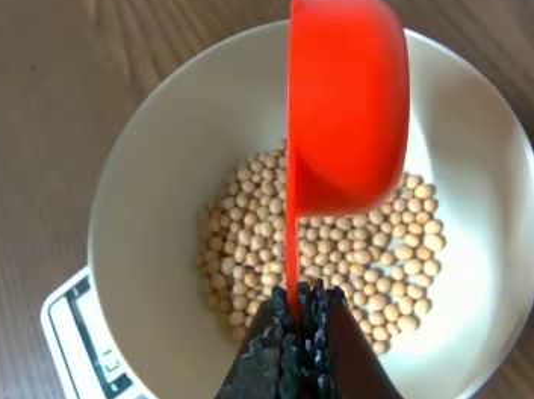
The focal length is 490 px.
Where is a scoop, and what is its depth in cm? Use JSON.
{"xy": [348, 50], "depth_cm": 10.6}
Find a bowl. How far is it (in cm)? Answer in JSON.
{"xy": [211, 118], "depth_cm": 23.7}
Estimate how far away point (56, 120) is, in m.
0.36
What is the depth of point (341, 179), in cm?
10.6
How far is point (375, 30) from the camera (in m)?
0.11
